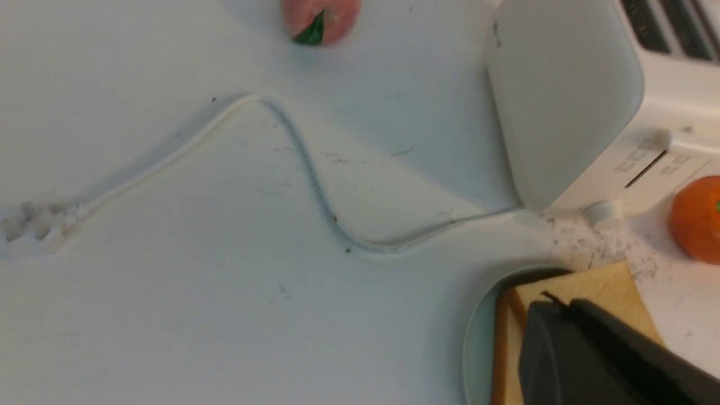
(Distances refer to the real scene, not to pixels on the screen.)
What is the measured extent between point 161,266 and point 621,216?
1.251ft

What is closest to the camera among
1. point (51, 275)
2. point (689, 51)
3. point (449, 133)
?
point (51, 275)

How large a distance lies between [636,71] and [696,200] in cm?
21.0

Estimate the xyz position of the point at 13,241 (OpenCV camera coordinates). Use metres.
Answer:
(-0.232, 0.022, 0.339)

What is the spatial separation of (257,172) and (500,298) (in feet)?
0.755

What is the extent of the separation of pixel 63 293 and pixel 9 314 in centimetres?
3.3

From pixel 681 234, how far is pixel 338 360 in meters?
0.373

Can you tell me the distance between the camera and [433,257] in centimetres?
43.9

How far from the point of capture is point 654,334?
418mm

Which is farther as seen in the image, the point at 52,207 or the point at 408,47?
the point at 408,47

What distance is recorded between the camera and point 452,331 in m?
0.410

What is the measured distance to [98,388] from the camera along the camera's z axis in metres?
0.322

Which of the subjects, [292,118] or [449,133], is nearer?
[292,118]

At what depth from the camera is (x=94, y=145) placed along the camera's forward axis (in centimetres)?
40.3

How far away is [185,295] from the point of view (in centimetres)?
36.6

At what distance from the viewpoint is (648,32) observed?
39.3 centimetres

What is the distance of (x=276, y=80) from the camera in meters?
0.486

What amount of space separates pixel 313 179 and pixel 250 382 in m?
0.176

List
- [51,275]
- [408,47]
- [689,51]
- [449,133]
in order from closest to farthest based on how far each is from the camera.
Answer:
[51,275], [689,51], [449,133], [408,47]

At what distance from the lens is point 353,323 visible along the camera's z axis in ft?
1.280

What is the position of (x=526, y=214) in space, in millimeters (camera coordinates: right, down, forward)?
(158, 5, 492)

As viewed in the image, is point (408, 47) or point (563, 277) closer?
point (563, 277)

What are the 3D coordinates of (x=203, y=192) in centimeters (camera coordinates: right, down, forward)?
(-12.8, -1.3, 40.8)
